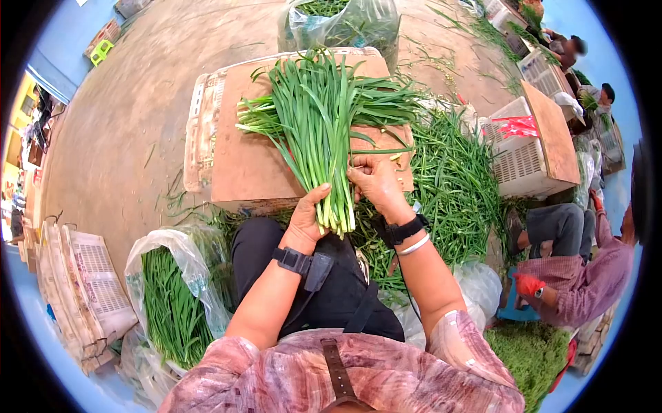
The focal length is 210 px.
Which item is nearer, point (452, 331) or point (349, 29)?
point (452, 331)

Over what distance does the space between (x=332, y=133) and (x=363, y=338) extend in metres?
0.337

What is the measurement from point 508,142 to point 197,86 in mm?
1229

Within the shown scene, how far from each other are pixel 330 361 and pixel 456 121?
108.4cm

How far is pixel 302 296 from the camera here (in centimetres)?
33.5

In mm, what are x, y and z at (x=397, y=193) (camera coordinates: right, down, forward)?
(109, -1, 312)

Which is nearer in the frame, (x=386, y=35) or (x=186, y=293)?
(x=186, y=293)

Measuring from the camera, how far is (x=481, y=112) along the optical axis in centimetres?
90.5

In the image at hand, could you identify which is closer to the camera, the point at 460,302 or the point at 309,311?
the point at 460,302

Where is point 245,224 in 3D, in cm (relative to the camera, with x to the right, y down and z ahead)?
(-14.8, 5.6, 36.9)

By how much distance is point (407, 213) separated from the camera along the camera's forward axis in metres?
0.305

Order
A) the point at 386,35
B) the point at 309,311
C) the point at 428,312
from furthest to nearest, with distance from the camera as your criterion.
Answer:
1. the point at 386,35
2. the point at 309,311
3. the point at 428,312

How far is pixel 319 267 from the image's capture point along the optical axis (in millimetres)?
332

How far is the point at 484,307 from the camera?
1.817ft

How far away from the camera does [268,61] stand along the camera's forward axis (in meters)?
0.497

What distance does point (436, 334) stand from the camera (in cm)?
21.8

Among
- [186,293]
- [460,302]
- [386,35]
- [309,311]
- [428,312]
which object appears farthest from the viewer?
[386,35]

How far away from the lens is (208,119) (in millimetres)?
461

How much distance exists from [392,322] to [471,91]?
1293mm

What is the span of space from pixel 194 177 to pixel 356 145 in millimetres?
385

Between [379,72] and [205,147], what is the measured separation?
0.493 metres

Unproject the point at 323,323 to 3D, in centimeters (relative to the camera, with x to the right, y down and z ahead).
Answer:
(-0.4, 26.4, 37.7)

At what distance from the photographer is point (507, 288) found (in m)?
0.725
